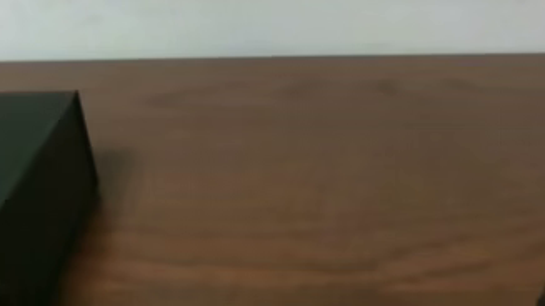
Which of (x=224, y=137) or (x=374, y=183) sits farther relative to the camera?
(x=224, y=137)

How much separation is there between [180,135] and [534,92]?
0.348 m

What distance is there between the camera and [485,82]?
0.555m

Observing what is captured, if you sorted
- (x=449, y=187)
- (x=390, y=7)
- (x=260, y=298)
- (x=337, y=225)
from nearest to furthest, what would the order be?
(x=260, y=298)
(x=337, y=225)
(x=449, y=187)
(x=390, y=7)

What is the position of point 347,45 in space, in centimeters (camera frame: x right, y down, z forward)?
(8.6, -12.4, 61.7)

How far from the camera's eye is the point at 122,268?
34.4cm

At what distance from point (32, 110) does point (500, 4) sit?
489 mm

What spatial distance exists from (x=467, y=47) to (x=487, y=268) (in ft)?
1.137

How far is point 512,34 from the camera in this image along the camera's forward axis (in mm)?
603

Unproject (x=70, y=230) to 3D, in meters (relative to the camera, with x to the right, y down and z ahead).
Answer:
(-0.132, 0.050, 0.355)

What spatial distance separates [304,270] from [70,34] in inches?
16.98

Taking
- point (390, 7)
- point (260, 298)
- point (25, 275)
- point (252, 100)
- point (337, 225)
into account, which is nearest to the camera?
point (25, 275)

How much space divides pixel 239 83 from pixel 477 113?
0.774 ft

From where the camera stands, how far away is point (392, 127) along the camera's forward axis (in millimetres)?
484

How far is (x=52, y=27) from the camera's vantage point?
614mm

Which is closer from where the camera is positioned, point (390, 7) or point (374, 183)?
point (374, 183)

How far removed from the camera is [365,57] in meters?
0.615

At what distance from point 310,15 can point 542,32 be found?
0.855ft

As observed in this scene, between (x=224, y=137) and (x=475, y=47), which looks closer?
(x=224, y=137)

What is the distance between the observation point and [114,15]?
604 millimetres

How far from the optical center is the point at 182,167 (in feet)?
1.434

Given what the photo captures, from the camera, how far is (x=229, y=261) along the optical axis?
348 mm

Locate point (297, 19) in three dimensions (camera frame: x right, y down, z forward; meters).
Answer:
(0.028, -0.151, 0.600)
